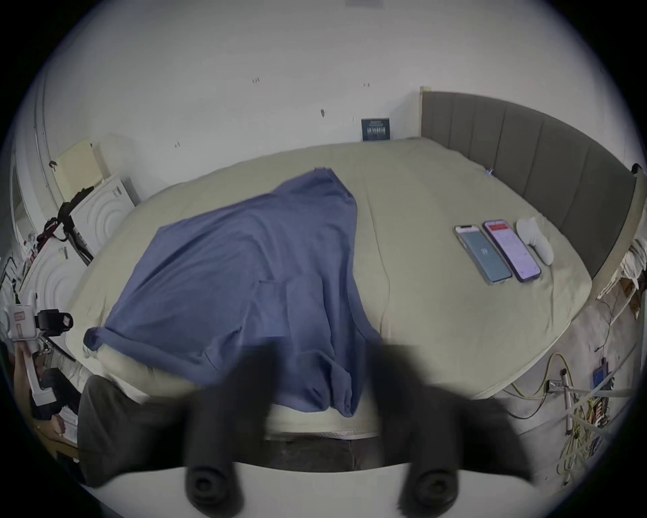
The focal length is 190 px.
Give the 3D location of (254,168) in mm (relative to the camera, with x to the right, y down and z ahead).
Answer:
(-316, -413, 776)

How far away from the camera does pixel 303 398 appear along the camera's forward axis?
0.16 m

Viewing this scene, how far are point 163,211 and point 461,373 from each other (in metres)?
1.07

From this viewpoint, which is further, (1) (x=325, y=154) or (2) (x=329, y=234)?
(1) (x=325, y=154)

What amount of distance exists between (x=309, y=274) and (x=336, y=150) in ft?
2.40

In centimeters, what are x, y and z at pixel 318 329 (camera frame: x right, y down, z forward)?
(-0.6, 8.3, 21.5)

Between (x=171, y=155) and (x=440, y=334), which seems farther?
(x=171, y=155)

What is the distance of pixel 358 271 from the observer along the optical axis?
0.29 m

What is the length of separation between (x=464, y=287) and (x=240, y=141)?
1.27 meters

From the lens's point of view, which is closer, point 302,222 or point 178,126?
point 302,222

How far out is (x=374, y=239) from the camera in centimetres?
33.6

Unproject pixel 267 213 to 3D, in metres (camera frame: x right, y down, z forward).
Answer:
(-0.127, -0.104, 0.415)

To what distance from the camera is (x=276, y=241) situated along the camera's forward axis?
0.35m

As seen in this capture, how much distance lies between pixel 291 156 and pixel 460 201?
0.74 metres

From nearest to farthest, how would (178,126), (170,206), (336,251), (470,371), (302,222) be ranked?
(470,371), (336,251), (302,222), (170,206), (178,126)

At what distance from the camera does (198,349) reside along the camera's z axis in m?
0.21

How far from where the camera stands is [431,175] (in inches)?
19.29

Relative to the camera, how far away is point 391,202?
0.41 metres

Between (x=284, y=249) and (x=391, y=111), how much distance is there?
1.12 m

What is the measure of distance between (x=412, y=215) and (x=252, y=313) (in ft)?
1.17

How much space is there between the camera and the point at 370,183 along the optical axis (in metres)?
0.49

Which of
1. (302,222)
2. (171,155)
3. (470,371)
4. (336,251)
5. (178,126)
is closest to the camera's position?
(470,371)

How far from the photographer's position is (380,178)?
50.2cm
